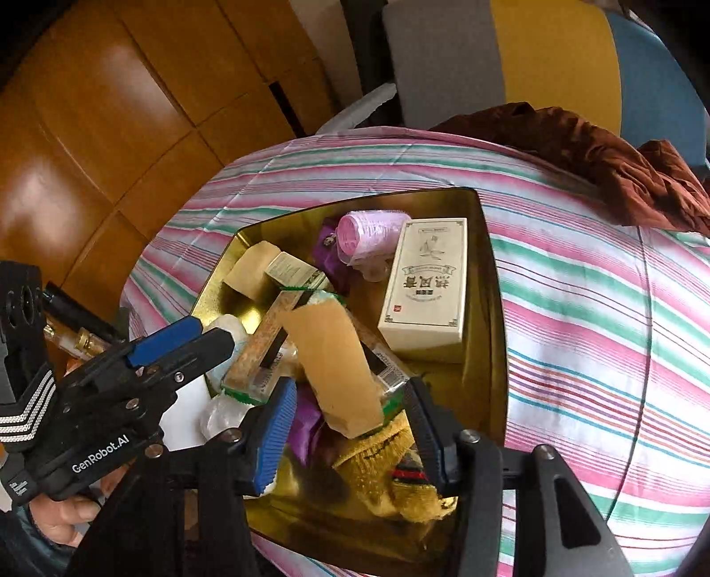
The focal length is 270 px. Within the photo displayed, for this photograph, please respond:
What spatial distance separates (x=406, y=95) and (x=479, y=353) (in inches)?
36.66

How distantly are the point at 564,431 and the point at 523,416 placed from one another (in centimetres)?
3.4

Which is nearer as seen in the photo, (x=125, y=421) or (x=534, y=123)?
(x=125, y=421)

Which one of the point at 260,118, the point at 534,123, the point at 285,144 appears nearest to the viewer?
the point at 534,123

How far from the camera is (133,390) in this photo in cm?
9.0

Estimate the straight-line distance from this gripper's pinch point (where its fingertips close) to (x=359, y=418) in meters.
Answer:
0.024

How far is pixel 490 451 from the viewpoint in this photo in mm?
63

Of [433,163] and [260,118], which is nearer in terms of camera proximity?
[433,163]

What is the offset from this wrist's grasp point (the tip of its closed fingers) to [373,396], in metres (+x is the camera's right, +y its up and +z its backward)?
(0.012, -0.009, -0.012)

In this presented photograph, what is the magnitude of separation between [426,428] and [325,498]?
0.139m

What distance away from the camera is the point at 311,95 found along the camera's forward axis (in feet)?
3.169

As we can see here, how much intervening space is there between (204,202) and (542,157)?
71.2cm

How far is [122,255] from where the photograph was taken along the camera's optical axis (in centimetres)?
63.0

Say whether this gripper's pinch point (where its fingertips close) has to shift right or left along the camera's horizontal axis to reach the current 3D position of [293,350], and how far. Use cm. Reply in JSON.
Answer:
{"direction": "left", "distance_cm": 3.8}

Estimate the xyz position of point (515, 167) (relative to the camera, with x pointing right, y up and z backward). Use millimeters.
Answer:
(214, 185, -268)

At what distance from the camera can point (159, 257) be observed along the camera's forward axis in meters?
0.525

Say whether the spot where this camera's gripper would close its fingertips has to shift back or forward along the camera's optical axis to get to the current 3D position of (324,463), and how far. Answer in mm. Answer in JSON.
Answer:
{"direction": "forward", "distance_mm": 54}

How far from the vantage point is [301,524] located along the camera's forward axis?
0.499 ft

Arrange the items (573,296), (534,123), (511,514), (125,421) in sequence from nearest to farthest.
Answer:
(125,421) < (511,514) < (573,296) < (534,123)

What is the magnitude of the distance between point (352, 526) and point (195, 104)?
44.13 inches

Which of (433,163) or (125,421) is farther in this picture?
(433,163)

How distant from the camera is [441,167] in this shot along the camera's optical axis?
31.2 centimetres

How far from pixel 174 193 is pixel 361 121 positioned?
0.639 m

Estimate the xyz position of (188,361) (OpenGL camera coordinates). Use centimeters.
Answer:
(-8.1, -2.5, -12.0)

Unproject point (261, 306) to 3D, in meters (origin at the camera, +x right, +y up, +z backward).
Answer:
(-0.096, 0.006, -0.291)

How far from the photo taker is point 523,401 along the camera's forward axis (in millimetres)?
155

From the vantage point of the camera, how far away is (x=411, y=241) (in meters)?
0.191
